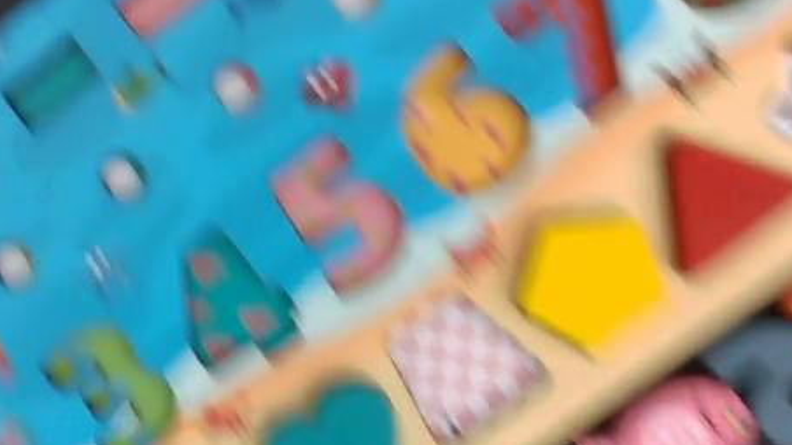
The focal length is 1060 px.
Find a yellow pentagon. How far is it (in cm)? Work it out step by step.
Position in the image: (589, 281)
Edges: (530, 318), (642, 231)
Size in pixels = sqrt((642 - 530)**2 + (318 - 231)**2) = 142 px
True size ~ 3.5 cm
Depth = focal length * true size / size in pixels = 1060 * 3.5 / 142 = 26.1 cm
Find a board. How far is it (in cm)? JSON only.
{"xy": [226, 202], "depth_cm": 28.3}
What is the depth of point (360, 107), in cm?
27.9
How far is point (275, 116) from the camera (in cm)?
28.2
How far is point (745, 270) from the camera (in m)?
0.268
